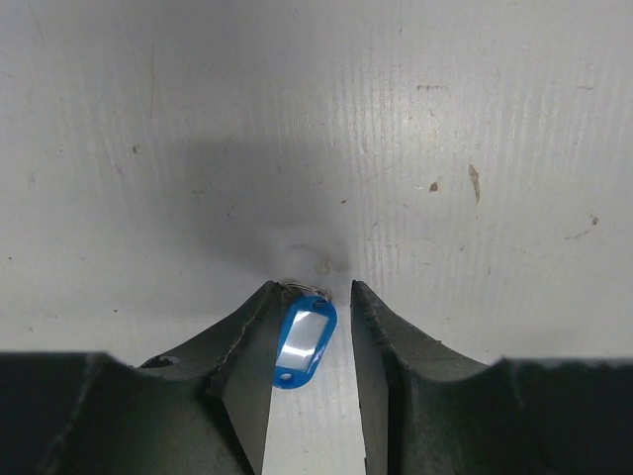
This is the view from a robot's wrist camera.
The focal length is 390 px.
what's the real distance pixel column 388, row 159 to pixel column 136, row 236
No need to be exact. 10 cm
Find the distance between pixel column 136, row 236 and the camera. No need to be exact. 15 cm
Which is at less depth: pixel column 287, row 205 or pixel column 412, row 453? pixel column 412, row 453
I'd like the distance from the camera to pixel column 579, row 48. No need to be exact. 14 cm
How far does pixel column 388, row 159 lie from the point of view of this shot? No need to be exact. 14 cm
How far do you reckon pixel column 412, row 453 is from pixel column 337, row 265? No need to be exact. 10 cm
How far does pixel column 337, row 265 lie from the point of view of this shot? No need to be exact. 16 cm
